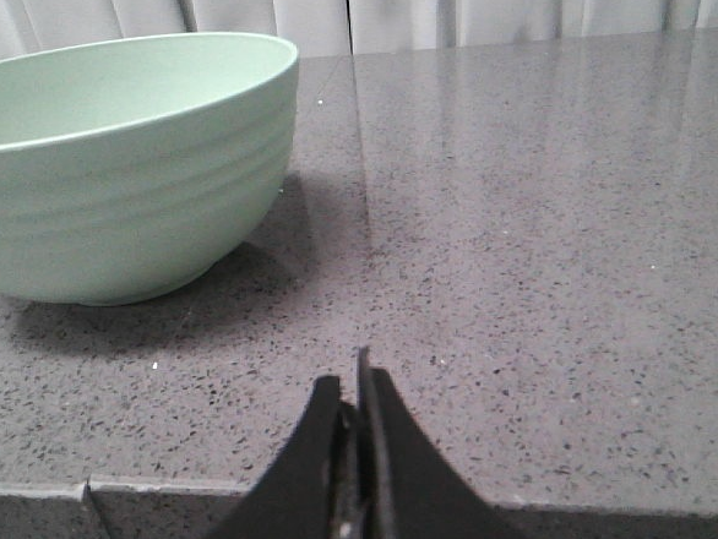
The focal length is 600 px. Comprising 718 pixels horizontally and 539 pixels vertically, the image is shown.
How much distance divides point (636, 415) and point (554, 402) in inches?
0.99

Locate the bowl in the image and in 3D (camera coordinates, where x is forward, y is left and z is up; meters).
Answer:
[114, 170], at (0.203, 0.083, 0.033)

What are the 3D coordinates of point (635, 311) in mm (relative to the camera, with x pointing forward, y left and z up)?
(250, -112, -17)

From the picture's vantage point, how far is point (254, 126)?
23.4 cm

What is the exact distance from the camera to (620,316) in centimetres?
24.8

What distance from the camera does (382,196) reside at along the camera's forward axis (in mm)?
369

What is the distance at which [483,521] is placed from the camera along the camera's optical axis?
0.069m

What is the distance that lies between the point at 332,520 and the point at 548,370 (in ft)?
0.557

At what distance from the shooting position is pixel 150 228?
22.5 cm

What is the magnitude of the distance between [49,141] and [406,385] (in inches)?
5.75

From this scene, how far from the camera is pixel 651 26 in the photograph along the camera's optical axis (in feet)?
2.243

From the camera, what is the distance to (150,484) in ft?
0.640

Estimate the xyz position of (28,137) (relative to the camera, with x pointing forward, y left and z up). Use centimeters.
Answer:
(33.9, 18.7, 7.5)

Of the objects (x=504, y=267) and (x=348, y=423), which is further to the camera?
(x=504, y=267)

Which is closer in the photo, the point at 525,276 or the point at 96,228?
the point at 96,228

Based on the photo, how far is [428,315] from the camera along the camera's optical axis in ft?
0.851

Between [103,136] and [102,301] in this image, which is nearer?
[103,136]

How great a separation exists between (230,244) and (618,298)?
0.550 ft
